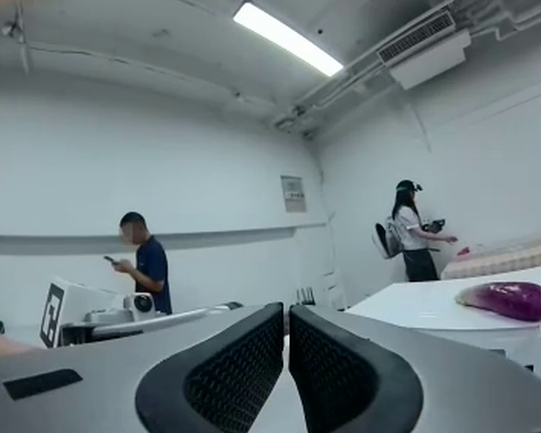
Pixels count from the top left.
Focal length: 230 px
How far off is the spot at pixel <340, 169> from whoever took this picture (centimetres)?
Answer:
349
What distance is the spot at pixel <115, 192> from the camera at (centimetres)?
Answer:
201
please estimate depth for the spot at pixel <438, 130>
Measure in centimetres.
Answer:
234
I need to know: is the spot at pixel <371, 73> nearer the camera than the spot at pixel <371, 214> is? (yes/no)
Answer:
yes
